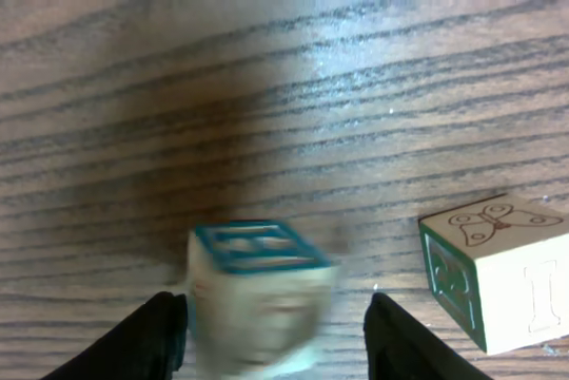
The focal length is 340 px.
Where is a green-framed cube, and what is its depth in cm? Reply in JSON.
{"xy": [501, 268], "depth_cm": 8.3}
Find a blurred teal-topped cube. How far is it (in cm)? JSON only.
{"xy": [262, 285], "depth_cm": 8.5}
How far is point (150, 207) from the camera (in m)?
0.107
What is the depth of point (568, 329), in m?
0.088
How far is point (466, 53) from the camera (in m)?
0.098
